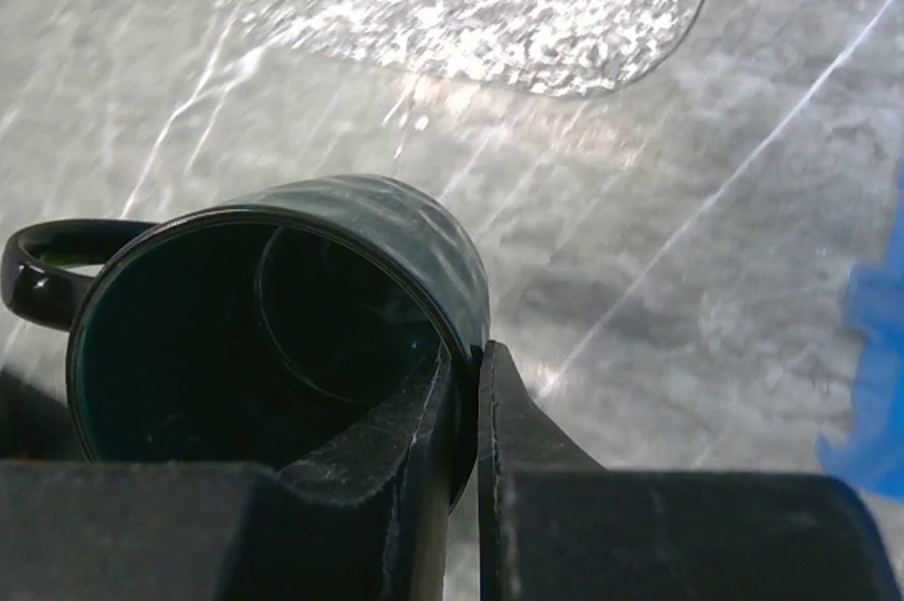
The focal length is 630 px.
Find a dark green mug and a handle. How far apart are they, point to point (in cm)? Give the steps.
Dark green mug: pixel (240, 328), depth ≈ 18.2 cm
Handle: pixel (40, 290), depth ≈ 14.4 cm
Gap in the image plane ≈ 3.3 cm
Depth gap = 18.2 - 14.4 = 3.8 cm
Distance = √(gap in the image plane² + depth gap²) = √(3.3² + 3.8²) = 5.0 cm
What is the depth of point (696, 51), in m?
0.28
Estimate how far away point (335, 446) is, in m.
0.09
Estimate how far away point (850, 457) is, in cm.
21.3
